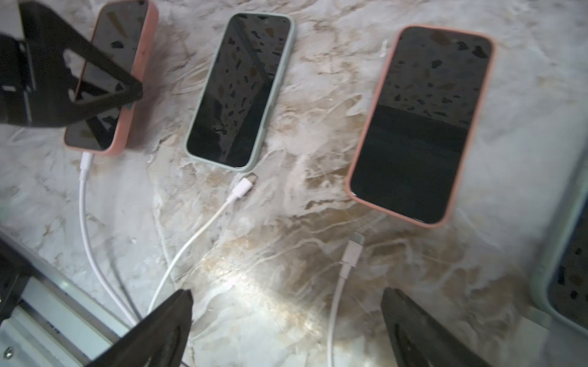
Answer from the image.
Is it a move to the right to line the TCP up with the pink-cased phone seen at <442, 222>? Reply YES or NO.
YES
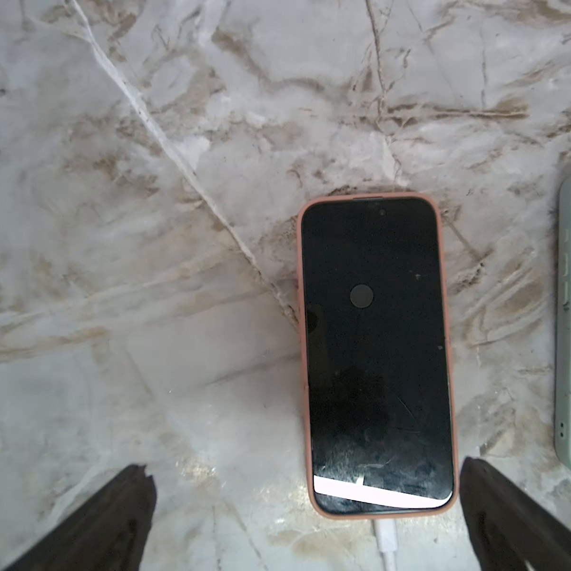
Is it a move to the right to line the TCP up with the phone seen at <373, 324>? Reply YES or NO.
YES
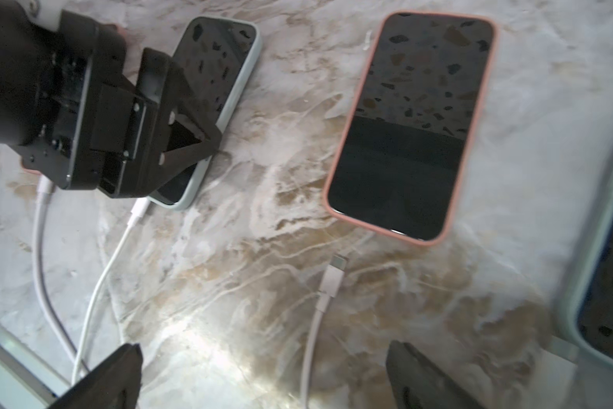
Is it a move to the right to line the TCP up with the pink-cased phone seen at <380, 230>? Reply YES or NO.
YES
